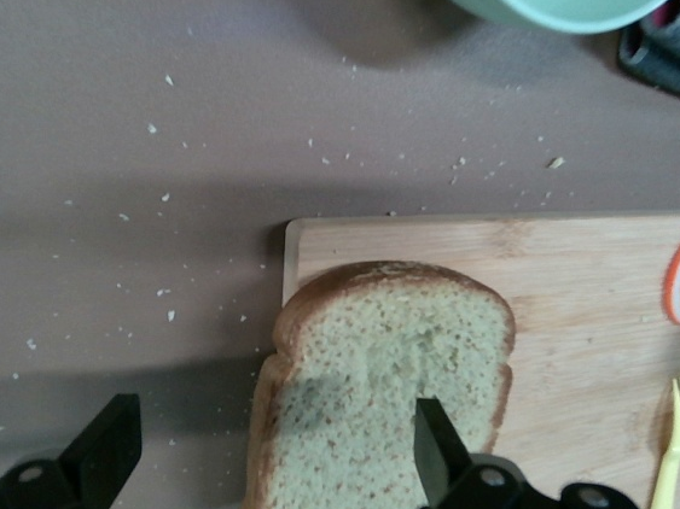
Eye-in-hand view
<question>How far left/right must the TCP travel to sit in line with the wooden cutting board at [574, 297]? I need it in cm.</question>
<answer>Right by 13.8cm.</answer>
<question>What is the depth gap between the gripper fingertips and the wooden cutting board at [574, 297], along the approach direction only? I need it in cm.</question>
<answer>6.3cm.</answer>
